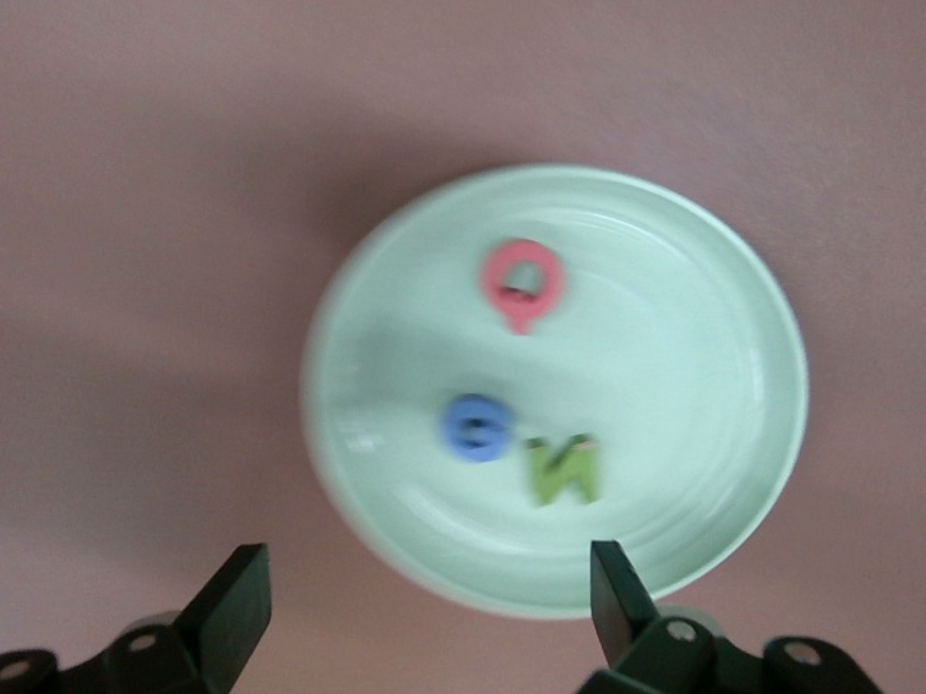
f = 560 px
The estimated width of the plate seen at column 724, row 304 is 20 centimeters.
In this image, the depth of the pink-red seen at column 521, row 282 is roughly 23 centimeters.
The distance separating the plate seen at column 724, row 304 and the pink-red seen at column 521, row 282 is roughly 8 centimeters.
